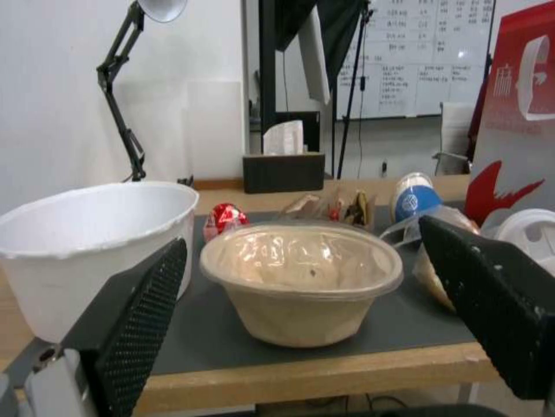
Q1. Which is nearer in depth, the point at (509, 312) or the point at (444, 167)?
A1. the point at (509, 312)

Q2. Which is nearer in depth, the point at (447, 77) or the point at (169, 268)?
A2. the point at (169, 268)

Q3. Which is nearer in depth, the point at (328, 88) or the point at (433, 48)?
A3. the point at (328, 88)

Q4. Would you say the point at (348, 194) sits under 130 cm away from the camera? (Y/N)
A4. Y

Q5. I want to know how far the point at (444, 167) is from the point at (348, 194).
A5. 179 cm

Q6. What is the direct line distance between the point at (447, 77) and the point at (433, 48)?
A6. 26 cm

